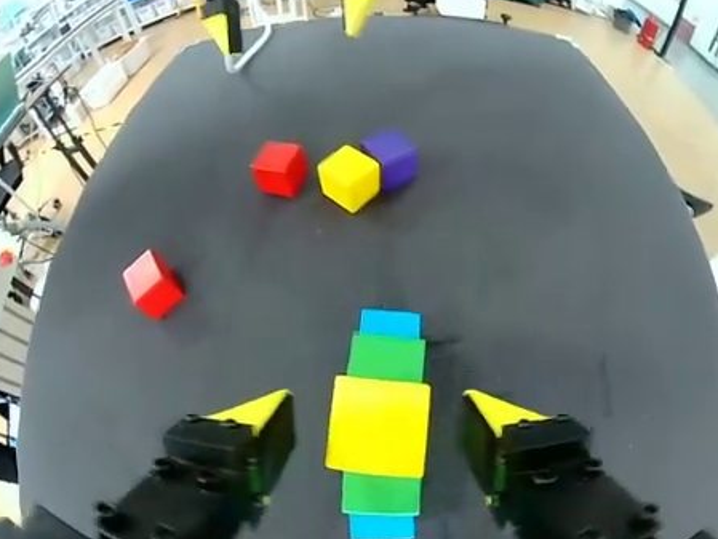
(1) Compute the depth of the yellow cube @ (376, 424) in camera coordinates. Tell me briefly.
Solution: Close to 0.095 meters.
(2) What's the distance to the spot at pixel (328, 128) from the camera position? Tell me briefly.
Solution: Estimated at 0.289 meters.
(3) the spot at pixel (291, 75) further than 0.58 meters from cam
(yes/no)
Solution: No.
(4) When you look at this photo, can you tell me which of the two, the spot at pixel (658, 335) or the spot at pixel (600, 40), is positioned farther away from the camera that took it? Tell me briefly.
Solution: The spot at pixel (600, 40) is the farther one.
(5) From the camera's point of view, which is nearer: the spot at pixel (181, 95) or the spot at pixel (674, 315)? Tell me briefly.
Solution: Going with the spot at pixel (674, 315).
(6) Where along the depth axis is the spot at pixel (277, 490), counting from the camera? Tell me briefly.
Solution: The depth is 0.160 meters.
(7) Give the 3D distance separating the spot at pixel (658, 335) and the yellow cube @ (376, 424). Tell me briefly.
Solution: Best guess: 0.235 meters.
